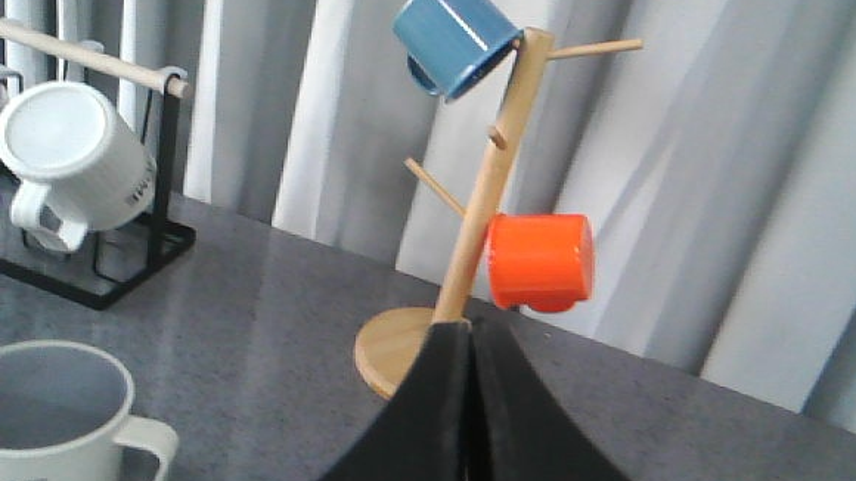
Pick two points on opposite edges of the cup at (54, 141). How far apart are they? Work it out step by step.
True size ≈ 11.3 cm
Edge pixels: (27, 90), (103, 230)
Size in the image = √((103 - 27)² + (230 - 90)²) = 159 px
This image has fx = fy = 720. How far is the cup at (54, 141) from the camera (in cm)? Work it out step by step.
Depth = focal length · true size / size in the image = 720 · 11.3 / 159 = 51.2 cm
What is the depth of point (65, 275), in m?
0.573
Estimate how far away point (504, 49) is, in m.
0.499
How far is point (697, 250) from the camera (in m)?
0.664
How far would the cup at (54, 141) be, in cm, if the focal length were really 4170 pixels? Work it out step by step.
Depth = focal length · true size / size in the image = 4170 · 11.3 / 159 = 296.4 cm
